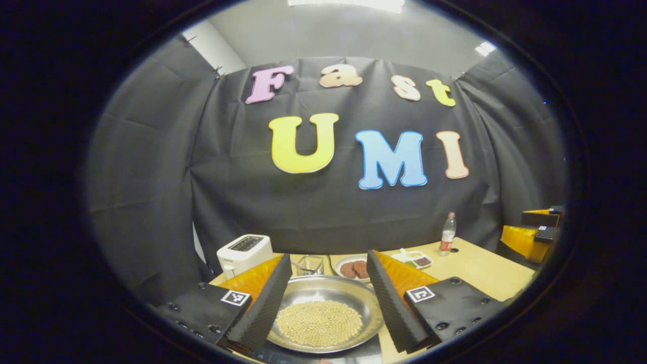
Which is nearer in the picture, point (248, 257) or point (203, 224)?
point (248, 257)

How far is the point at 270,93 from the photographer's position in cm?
81.1

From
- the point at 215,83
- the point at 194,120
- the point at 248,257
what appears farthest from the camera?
the point at 215,83

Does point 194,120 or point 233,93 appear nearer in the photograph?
point 194,120

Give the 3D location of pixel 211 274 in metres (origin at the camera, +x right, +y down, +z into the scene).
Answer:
(-0.706, 0.645, 0.677)

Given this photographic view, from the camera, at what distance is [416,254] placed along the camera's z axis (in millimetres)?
598

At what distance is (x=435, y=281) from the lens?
0.210 ft

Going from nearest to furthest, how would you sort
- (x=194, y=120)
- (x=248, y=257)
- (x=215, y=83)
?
(x=248, y=257) → (x=194, y=120) → (x=215, y=83)

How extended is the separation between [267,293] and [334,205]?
69.4 cm

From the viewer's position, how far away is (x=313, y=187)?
2.496 feet

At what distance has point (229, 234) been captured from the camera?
765 mm

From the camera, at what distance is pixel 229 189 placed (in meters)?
0.761

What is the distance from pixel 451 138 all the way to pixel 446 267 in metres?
0.810

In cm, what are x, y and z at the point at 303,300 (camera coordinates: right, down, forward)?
(-5.6, 35.9, 33.0)

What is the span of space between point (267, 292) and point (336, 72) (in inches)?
46.06

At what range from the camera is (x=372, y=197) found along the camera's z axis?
75.4 cm

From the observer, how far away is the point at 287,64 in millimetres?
828

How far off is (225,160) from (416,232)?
3.717 feet

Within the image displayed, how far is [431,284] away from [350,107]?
2.983 ft

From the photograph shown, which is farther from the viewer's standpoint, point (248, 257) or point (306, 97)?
point (306, 97)

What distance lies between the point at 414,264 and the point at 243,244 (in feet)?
2.236

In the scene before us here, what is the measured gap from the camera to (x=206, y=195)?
75.5cm

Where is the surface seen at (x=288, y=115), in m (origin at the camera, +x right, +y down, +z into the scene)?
(-0.192, -0.429, 0.791)
